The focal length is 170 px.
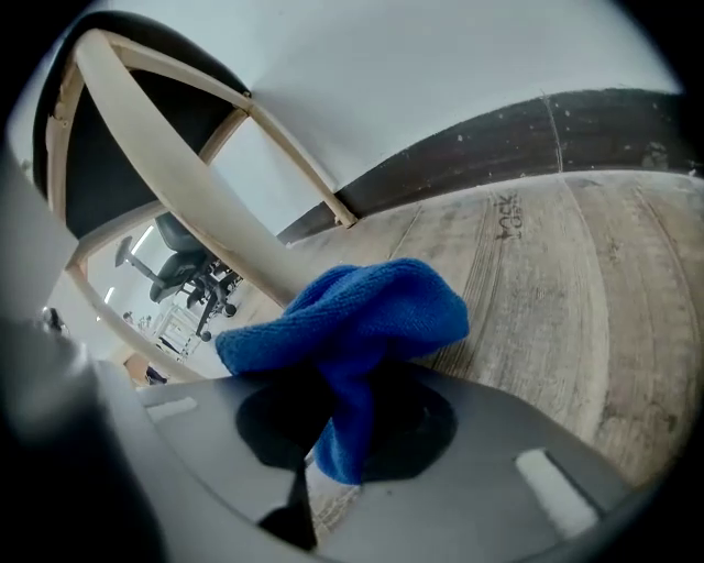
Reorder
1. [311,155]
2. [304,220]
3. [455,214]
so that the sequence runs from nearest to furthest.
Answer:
1. [455,214]
2. [311,155]
3. [304,220]

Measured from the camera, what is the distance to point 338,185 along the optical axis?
0.342m

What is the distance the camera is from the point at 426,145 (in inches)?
7.06

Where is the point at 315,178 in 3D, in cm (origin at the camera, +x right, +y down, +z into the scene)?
(-8.5, -22.5, 33.9)

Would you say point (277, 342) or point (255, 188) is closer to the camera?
point (277, 342)

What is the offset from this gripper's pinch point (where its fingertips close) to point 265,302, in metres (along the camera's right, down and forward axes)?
(-0.239, 0.018, 0.329)

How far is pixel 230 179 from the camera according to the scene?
685mm

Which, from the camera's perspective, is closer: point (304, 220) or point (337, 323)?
point (337, 323)

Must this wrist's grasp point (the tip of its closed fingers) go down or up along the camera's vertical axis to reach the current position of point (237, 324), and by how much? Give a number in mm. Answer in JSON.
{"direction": "down", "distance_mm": 117}

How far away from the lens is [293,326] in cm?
6.7

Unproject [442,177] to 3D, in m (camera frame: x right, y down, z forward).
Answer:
(0.129, -0.145, 0.201)

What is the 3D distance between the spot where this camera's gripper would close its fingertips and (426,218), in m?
0.203

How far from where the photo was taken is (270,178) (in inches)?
18.88

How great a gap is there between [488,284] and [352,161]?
29.7 cm

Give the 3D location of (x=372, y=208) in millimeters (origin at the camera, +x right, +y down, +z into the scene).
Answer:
(41, -147, 335)

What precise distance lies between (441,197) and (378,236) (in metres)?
0.116

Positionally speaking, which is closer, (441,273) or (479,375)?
(479,375)

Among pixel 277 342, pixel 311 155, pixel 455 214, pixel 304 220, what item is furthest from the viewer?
pixel 304 220

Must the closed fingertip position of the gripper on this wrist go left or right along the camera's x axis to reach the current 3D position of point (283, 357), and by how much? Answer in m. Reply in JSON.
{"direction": "left", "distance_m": 0.023}

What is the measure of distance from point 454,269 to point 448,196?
146 millimetres

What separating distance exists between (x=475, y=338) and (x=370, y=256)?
17.6 cm

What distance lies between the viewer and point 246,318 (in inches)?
18.77

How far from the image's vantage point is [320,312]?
0.069 m

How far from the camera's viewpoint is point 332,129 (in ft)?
0.768

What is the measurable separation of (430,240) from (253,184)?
733 mm

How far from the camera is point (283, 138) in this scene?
27.8 cm

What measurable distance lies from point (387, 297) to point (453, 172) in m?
0.224
